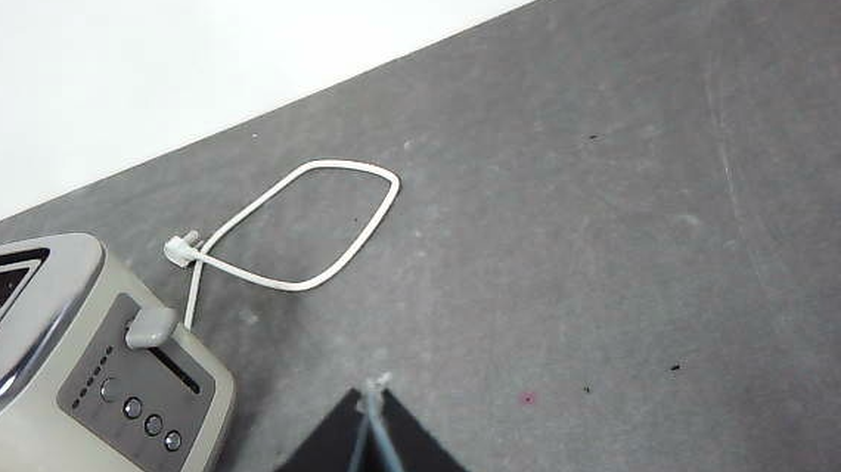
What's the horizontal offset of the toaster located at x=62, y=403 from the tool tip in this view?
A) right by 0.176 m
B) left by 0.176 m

B

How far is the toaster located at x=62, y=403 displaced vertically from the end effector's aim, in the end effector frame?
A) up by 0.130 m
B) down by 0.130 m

B

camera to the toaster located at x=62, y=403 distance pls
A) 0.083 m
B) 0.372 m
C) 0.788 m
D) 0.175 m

B

